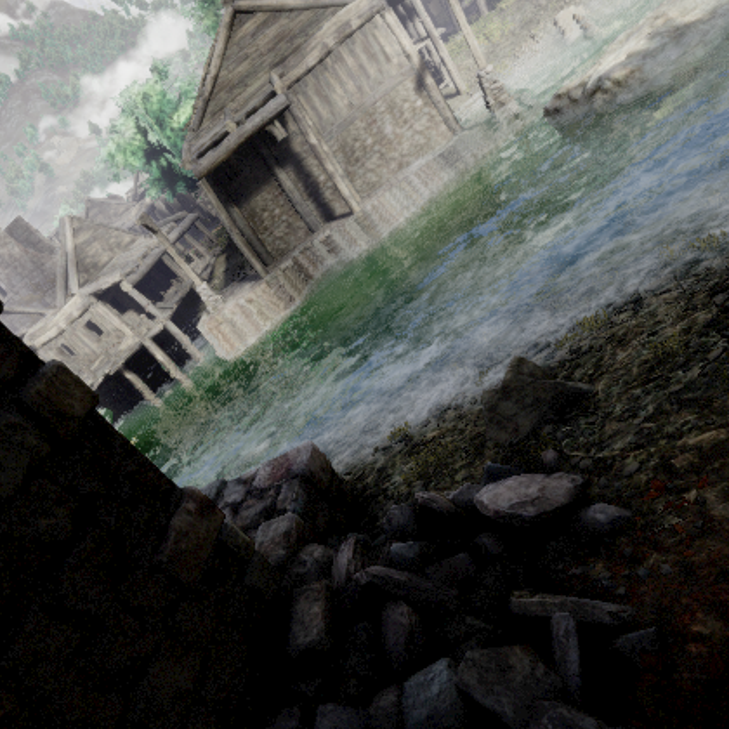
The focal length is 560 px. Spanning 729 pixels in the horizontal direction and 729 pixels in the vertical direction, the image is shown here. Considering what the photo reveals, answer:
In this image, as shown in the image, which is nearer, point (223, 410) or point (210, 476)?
point (210, 476)

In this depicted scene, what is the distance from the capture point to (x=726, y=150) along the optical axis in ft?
34.8

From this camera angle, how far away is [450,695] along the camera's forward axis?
2.87m

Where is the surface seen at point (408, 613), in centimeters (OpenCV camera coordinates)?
(30, 168, 359)

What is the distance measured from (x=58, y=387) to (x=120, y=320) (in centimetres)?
2693

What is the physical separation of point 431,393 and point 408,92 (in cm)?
1839

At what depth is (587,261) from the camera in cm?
1028

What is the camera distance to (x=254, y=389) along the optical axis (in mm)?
18459

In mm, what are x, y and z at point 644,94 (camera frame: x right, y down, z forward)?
(6795, -6471, 14435)

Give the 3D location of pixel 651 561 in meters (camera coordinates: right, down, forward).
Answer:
(1.87, 1.29, 3.54)

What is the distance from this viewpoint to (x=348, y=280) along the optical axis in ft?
70.0

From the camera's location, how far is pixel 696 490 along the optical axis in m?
3.81

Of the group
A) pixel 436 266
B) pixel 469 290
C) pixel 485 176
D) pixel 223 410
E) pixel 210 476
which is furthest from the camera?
pixel 485 176

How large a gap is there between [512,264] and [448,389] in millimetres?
5139

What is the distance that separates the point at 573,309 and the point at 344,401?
18.0 ft

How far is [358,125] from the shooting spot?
2422 centimetres

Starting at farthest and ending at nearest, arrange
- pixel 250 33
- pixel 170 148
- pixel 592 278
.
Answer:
pixel 170 148, pixel 250 33, pixel 592 278

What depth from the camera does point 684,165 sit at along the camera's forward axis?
1162 centimetres

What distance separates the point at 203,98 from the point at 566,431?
22.5 m

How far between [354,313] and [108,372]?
49.8ft

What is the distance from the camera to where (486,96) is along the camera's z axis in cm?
2209

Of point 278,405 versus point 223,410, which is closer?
point 278,405

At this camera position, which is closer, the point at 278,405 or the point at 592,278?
the point at 592,278
